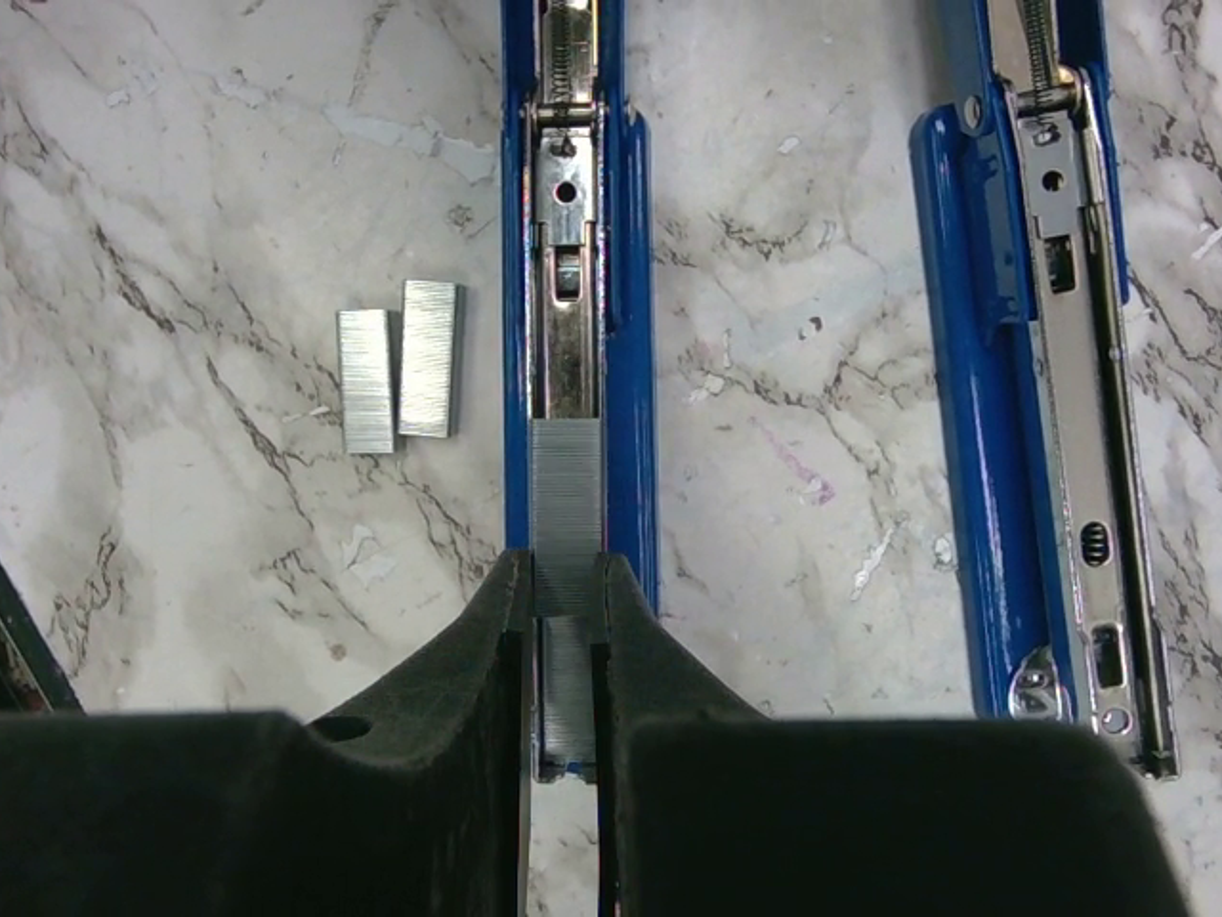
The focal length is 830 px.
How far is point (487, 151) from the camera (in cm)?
18.7
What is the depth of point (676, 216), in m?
0.187
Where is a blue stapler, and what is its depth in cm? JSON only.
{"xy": [1011, 148], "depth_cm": 15.4}
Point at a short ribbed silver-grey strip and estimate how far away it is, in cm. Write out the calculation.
Position in the image: (363, 323)
Edge pixels: (366, 310), (366, 453)
Apparent size = 453 - 310 = 143 px
Real size ≈ 3.3 cm
Depth = focal length × real size / apparent size = 830 × 3.3 / 143 = 19.2 cm
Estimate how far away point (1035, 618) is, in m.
0.183
